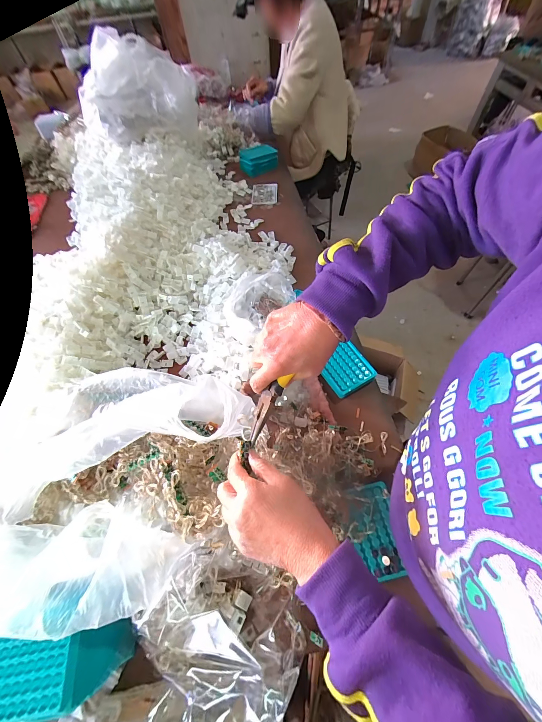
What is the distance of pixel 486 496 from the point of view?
183 millimetres

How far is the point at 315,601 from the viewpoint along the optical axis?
227 millimetres

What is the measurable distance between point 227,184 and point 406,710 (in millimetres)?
1282

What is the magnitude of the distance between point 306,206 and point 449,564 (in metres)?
2.299

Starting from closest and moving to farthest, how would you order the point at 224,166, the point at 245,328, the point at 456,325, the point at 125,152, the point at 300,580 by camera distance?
the point at 300,580, the point at 245,328, the point at 125,152, the point at 224,166, the point at 456,325

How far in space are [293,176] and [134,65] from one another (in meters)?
0.860

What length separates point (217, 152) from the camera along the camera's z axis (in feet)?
3.696

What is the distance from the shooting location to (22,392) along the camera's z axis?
1.951ft

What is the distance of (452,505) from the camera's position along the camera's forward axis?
219mm

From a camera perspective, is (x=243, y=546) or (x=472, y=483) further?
(x=243, y=546)

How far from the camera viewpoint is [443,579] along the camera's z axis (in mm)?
225

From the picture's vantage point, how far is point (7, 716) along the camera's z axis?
0.306 m

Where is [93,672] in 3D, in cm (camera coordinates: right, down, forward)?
(-22.2, 39.1, 34.9)

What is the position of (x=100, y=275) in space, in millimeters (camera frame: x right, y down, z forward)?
(-443, -222, 721)

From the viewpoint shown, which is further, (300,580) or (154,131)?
(154,131)

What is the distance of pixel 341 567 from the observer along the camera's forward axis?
227 mm

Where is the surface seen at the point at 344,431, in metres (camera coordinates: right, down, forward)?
(0.148, 0.143, 0.564)

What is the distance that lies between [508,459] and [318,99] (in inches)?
63.79

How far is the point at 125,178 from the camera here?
88.4 cm

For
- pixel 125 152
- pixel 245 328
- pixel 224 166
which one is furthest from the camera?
pixel 224 166

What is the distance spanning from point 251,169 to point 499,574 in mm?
1291

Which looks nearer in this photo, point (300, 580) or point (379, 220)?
point (300, 580)

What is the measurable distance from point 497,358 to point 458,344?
162.7 centimetres
